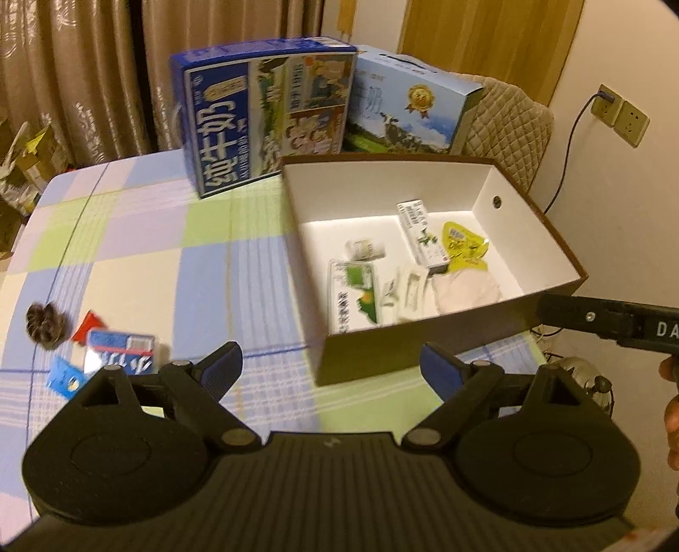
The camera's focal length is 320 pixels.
[request] Give the 3D distance separating the point at (177, 357) and the point at (241, 342). Give it in metres.
[reply] about 0.075 m
[request] Give the 3D distance separating the point at (341, 46) and the point at (127, 275). Give it in metres.
[reply] about 0.465 m
[request] Give the 3D distance separating the point at (391, 58) and the point at (420, 294). Give it in metres.
[reply] about 0.424 m
